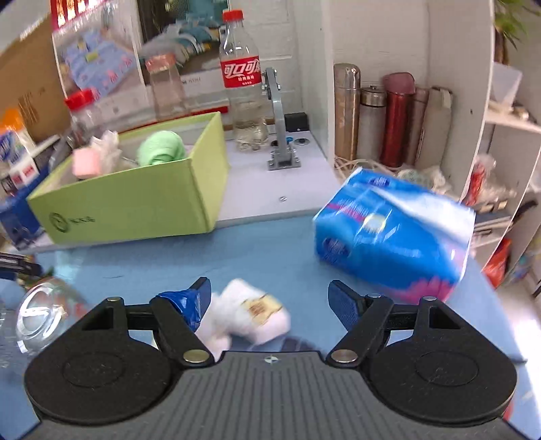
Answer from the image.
From the camera's point of view, is the green box located at 135,200 or point 450,212 farther away?
the green box located at 135,200
From where this photo was taken, how far away is the blue tissue pack located at 392,234?
approximately 0.178 m
dist the green box located at 135,200 to the blue tissue pack located at 392,234?
approximately 0.241 m
